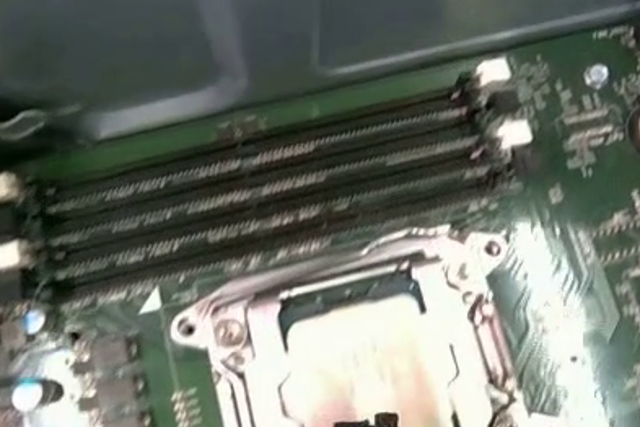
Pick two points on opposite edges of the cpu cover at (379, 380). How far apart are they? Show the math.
True size ~ 8.3 cm
Endpoints: (224, 426), (507, 343)
Size in the image = sqrt((507 - 224)**2 + (426 - 343)**2) = 295 px
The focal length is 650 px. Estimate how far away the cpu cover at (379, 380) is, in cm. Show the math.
Depth = focal length * true size / size in the image = 650 * 8.3 / 295 = 18.3 cm
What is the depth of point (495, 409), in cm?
18.1
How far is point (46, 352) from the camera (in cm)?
18.6
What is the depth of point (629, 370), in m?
0.19
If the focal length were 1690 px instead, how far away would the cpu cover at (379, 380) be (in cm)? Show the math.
Depth = focal length * true size / size in the image = 1690 * 8.3 / 295 = 47.5 cm
